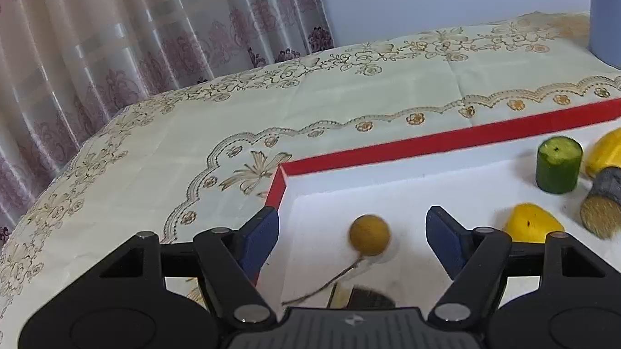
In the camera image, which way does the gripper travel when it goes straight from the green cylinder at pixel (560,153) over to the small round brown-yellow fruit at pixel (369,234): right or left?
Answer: Left.
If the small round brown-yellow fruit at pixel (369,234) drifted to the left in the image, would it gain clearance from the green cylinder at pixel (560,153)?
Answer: Yes.
